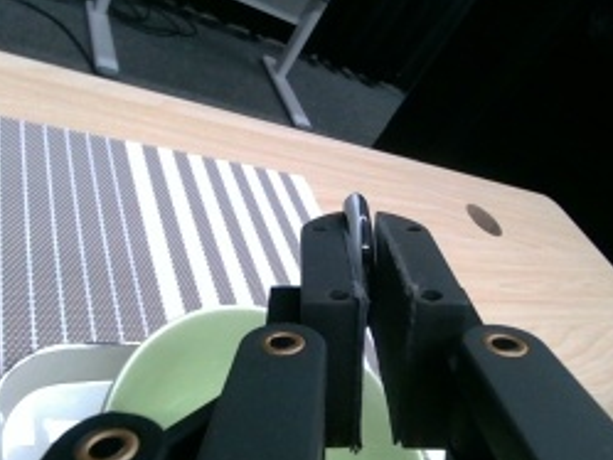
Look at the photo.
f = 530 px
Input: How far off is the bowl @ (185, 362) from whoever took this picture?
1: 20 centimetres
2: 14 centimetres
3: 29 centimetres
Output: 1
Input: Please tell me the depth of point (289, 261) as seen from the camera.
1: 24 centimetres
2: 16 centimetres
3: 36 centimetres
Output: 3
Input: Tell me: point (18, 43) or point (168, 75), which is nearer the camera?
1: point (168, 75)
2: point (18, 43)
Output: 2
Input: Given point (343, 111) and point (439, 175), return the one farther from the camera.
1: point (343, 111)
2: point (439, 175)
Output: 1
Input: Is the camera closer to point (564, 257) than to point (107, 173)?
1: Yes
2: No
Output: 2
